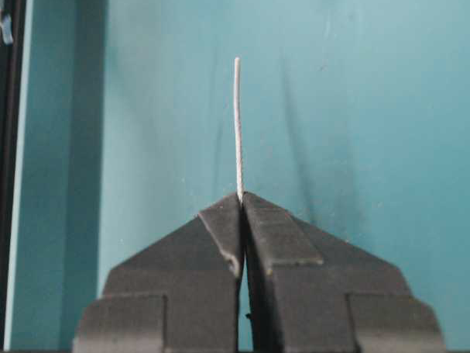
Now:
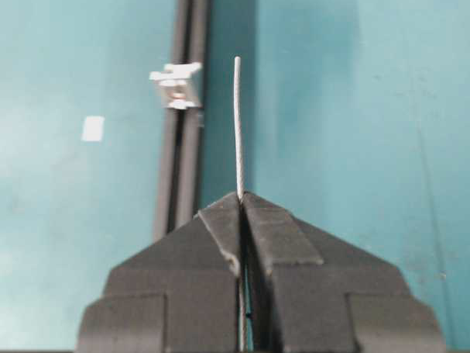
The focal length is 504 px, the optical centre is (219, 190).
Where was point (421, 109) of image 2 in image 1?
[326, 10]
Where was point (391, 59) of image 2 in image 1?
out of view
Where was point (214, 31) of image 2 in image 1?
out of view
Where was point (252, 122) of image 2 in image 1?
[99, 31]
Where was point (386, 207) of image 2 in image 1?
[276, 150]
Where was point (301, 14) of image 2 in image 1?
out of view
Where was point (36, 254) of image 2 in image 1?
out of view
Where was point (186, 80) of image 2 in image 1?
out of view
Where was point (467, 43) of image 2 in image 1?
out of view
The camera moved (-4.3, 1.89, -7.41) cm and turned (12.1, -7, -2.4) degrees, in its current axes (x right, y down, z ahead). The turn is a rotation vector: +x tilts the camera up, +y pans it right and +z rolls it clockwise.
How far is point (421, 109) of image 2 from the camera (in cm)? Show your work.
In image 1: (326, 10)
Lens distortion: small
Corrected for the turn = (326, 10) rotated by (-12.1, 7, 2.4) degrees = (391, 125)
Parallax in x = 391 - 421 = -30 px
Pixels from centre = 391 - 219 = 172 px
Depth = (focal length × move right - pixels from centre × move ahead) / parallax = (504 × (-4.3) - 172 × (-7.41)) / (-30) = (-2167.2 - (-1274.52)) / (-30) = -892.68 / (-30) = 29.8 cm
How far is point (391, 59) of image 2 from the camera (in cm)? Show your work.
In image 1: out of view, so can't triangulate
Depth ≈ 31.0 cm
